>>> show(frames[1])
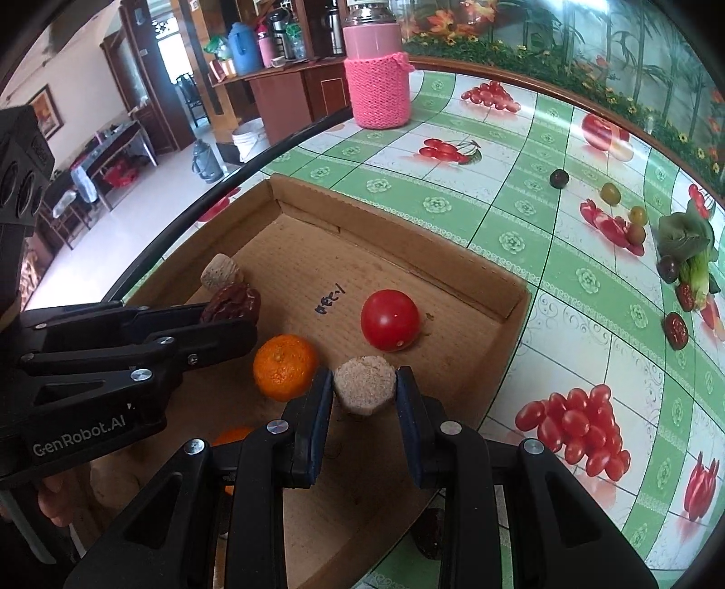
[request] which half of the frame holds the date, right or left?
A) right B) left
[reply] B
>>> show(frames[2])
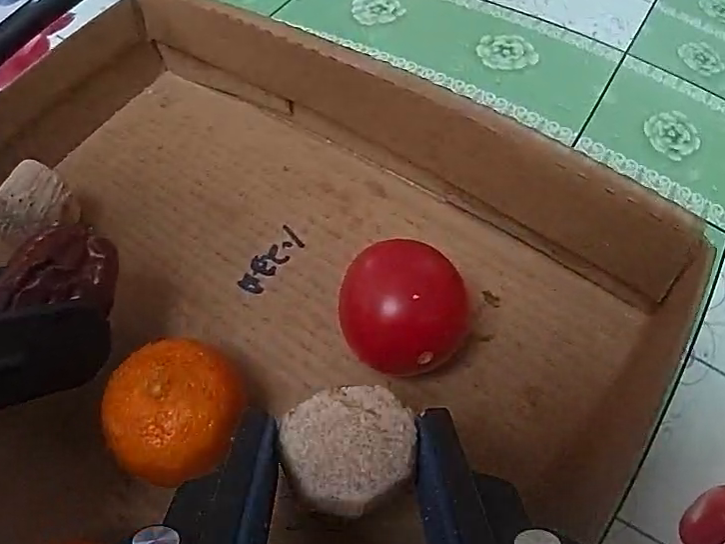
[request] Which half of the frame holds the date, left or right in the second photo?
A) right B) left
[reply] B
